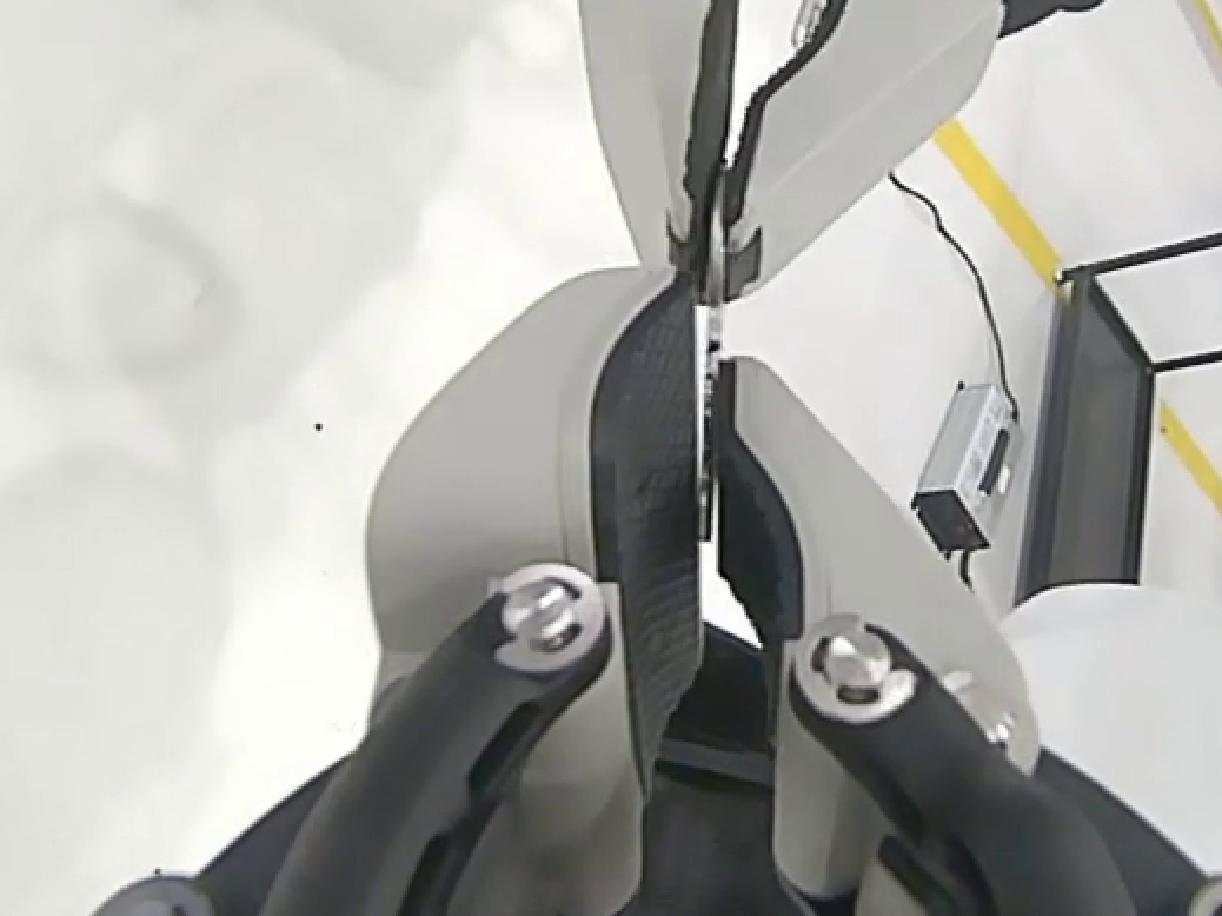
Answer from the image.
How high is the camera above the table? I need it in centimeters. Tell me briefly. It's 23.3 centimeters up.
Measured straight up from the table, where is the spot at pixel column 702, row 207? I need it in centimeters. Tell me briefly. Its height is 16.3 centimeters.
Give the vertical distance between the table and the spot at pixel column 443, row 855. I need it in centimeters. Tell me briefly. Its height is 17.2 centimeters.
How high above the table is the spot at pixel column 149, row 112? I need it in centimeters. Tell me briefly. Its height is 0.0 centimeters.
